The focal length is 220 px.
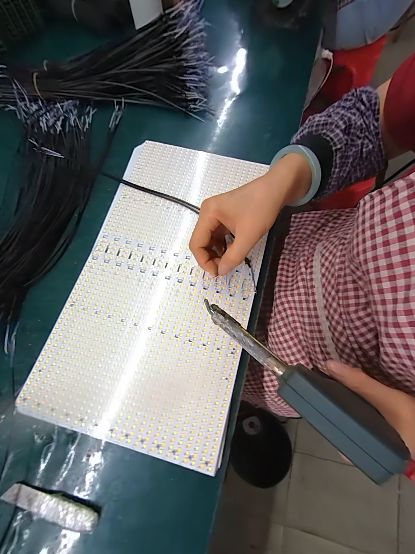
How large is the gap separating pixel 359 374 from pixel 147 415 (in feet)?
0.721

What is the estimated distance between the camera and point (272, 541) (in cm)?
75.0

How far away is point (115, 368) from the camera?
9.76 inches

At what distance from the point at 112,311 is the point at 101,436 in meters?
0.140

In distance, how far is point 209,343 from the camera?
0.260 m

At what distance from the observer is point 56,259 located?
1.057 ft

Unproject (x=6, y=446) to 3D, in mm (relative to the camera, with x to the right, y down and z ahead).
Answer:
(-232, 197, 236)

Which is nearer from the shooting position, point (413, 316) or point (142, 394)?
point (413, 316)

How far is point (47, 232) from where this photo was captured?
12.81 inches

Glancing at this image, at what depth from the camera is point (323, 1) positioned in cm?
49.0

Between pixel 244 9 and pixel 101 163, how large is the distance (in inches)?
20.96

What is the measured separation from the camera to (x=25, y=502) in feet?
0.704

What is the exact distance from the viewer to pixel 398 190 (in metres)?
0.182

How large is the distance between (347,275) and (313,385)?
0.182m

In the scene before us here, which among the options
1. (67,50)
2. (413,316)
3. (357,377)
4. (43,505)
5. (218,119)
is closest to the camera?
(413,316)

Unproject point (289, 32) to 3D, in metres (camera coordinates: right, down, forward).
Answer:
(0.182, -0.535, 0.515)

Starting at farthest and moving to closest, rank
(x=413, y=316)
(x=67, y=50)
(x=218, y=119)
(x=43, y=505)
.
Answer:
1. (x=67, y=50)
2. (x=218, y=119)
3. (x=43, y=505)
4. (x=413, y=316)

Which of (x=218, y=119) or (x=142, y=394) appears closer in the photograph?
(x=142, y=394)

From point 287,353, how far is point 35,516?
355 mm

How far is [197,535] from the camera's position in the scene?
0.201m

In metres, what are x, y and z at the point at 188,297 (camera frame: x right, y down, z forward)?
(-0.025, 0.029, 0.282)

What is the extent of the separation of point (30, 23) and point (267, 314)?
81.9 centimetres
